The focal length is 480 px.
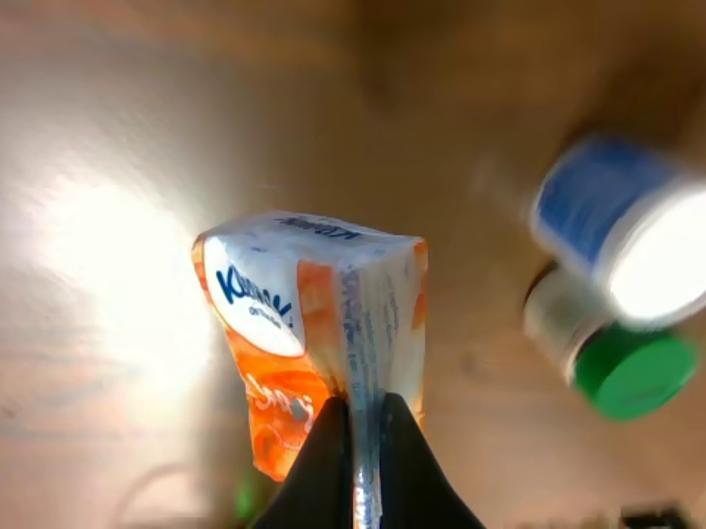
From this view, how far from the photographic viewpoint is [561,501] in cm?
51.2

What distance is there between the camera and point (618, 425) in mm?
456

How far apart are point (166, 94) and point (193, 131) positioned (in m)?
0.02

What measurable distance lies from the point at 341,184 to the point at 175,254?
0.10 metres

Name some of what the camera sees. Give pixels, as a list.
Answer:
- tissue pack (303, 307)

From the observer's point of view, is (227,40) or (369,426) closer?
(369,426)

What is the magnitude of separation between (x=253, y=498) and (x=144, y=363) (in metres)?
0.17

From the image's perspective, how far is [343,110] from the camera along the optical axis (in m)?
0.23

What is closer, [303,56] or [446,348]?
[303,56]

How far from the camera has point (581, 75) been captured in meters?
0.26

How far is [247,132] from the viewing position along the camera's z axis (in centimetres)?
23.0

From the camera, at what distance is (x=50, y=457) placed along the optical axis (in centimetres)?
30.9

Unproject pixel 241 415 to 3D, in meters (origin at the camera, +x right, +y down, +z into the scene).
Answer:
(-0.076, 0.104, 0.329)

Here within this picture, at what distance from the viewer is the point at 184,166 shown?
231 millimetres

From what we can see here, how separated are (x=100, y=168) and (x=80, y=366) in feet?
0.41

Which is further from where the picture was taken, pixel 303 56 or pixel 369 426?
pixel 303 56

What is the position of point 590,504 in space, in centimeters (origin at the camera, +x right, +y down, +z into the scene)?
(26.8, 27.2, 53.3)

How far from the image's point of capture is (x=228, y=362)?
301 mm
